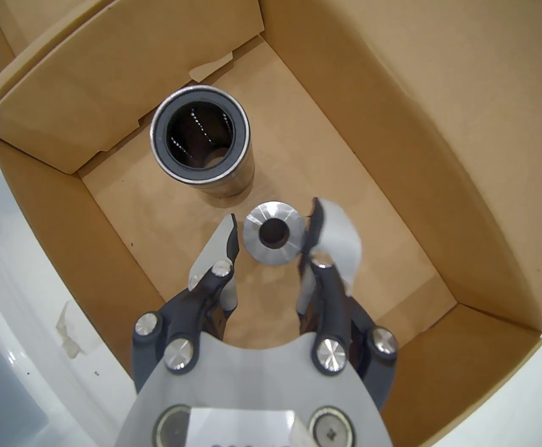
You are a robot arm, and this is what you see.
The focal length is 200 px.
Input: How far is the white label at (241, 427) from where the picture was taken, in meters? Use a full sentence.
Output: The distance between the lens and the white label at (241, 427) is 0.045 meters.
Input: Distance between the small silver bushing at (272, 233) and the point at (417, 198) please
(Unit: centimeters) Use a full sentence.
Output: A string stretched from the small silver bushing at (272, 233) to the point at (417, 198) would measure 10.7 centimeters.
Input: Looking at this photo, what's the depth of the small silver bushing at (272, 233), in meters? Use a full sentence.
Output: The camera is separated from the small silver bushing at (272, 233) by 0.118 meters.
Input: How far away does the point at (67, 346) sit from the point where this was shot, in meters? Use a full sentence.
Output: The point at (67, 346) appears at a camera distance of 0.089 meters.
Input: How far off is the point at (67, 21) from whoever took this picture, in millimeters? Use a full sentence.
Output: The point at (67, 21) sits 103 millimeters from the camera.
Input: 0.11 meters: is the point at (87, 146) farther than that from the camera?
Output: Yes.
